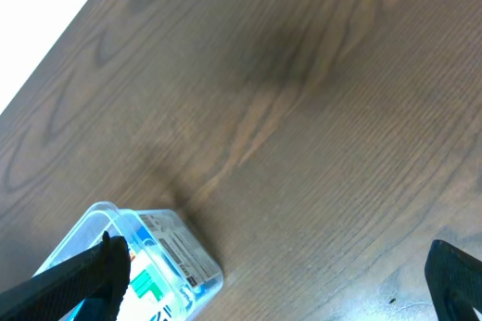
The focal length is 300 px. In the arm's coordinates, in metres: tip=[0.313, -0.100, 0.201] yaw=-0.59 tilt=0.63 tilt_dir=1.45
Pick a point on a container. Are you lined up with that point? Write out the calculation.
Container: at (175, 274)
Where the gripper would land if lowered straight down: (345, 214)
Gap right in the picture ≈ -0.145 m
Gap up in the picture ≈ -0.053 m
Picture right, in the arm's axes = (cos(yaw), sin(yaw)) = (cos(-0.59), sin(-0.59)) = (0.831, -0.556)
Picture up, in the arm's axes = (-sin(yaw), cos(yaw)) = (0.556, 0.831)
Move = gap right × picture right + gap up × picture up = -0.145 × (0.831, -0.556) + (-0.053) × (0.556, 0.831) = (-0.150, 0.037) m
Goal = tip + move = (0.313, -0.100) + (-0.150, 0.037) = (0.163, -0.063) m
Length of the move = √((-0.150)² + 0.037²) = 0.154 m
Lined up (within 0.02 m)? 0.154 ≥ 0.02, so no
